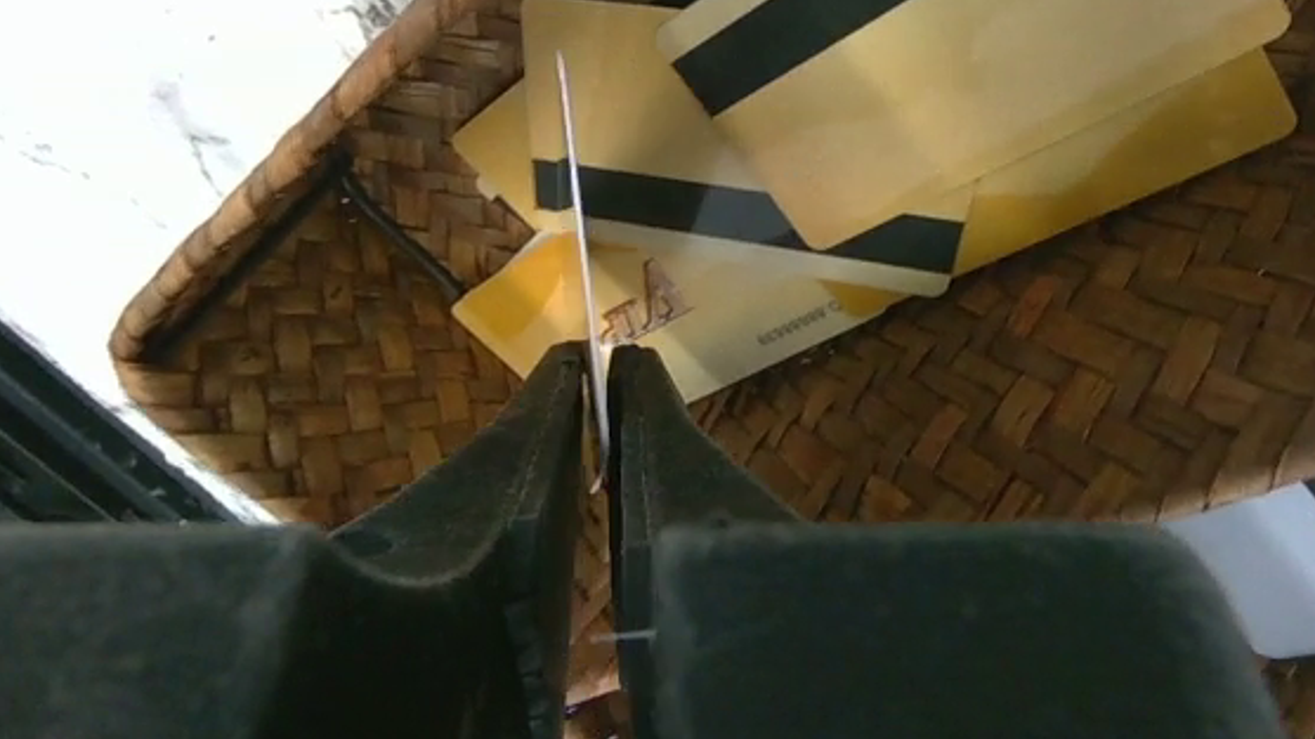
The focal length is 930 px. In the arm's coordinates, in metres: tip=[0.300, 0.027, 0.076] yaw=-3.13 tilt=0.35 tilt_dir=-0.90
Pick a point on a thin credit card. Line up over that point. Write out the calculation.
Thin credit card: at (570, 180)
Where the gripper would land: (665, 214)
Gap right in the picture ≈ -0.020 m
Gap up in the picture ≈ 0.006 m
Picture right, in the arm's axes = (cos(yaw), sin(yaw)) = (cos(-3.13), sin(-3.13)) = (-1.000, -0.012)
Picture up, in the arm's axes = (-sin(yaw), cos(yaw)) = (0.012, -1.000)
Move = gap right × picture right + gap up × picture up = -0.020 × (-1.000, -0.012) + 0.006 × (0.012, -1.000) = (0.020, -0.006) m
Goal = tip + move = (0.300, 0.027) + (0.020, -0.006) = (0.320, 0.021) m
Distance to move = √(0.020² + (-0.006)²) = 0.021 m
Lined up already (within 0.02 m)? 0.021 ≥ 0.02, so no
